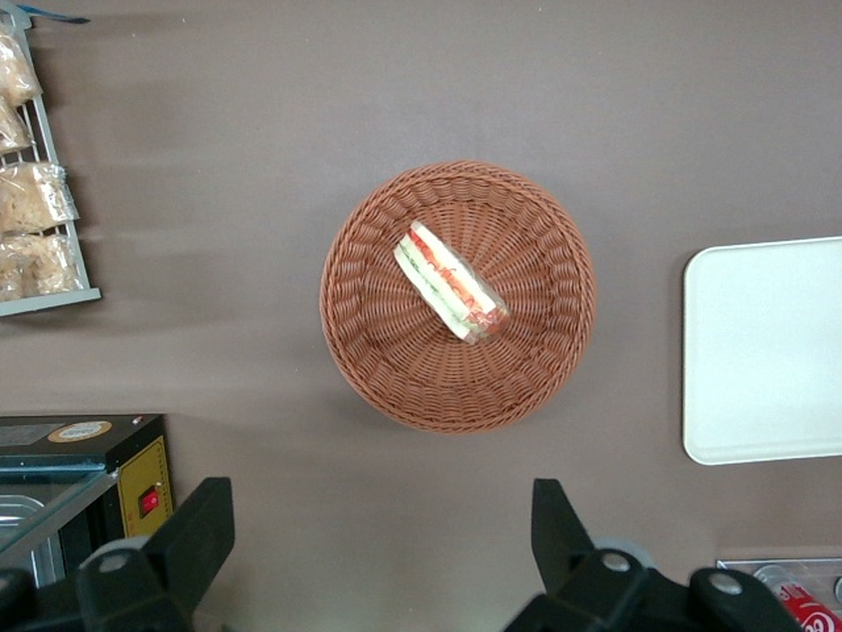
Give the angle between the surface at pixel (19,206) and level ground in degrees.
roughly 5°

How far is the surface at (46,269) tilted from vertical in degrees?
roughly 79°

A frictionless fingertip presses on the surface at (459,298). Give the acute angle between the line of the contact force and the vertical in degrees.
roughly 39°

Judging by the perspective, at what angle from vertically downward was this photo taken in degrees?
roughly 9°

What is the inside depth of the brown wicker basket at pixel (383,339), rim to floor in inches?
roughly 1.9in

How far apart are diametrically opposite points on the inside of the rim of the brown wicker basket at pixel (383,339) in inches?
roughly 10.8in

